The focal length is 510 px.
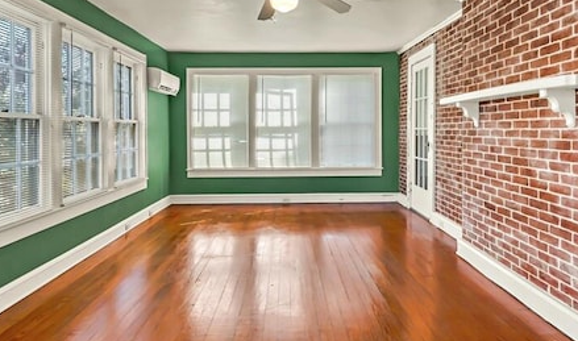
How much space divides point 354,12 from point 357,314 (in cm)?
350

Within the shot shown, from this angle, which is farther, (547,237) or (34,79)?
(34,79)

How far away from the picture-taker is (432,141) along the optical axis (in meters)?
6.64

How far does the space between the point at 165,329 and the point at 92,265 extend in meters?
1.82

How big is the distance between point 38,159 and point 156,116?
3.58m

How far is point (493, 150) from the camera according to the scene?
4129 mm

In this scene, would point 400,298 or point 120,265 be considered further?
point 120,265

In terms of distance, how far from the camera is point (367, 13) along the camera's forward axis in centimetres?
566

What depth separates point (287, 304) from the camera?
353cm

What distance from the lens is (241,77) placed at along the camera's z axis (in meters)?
8.47

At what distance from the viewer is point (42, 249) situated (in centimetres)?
406

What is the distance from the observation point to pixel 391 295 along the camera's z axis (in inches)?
147

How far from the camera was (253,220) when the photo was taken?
691 cm

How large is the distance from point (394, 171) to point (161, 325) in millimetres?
6083

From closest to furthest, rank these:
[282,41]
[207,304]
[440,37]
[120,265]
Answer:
[207,304] → [120,265] → [440,37] → [282,41]

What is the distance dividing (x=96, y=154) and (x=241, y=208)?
3042 mm

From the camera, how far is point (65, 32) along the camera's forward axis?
4.46 m

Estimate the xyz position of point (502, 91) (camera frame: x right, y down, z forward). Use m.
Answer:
(1.40, -0.52, 3.37)

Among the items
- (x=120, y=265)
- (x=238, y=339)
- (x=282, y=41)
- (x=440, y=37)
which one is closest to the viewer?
(x=238, y=339)

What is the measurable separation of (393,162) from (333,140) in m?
1.06

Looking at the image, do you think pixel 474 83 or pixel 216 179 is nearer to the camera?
pixel 474 83

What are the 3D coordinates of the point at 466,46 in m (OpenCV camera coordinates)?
(1.67, -1.16, 4.82)

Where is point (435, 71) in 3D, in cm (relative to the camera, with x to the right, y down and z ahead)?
(184, -124, 646)
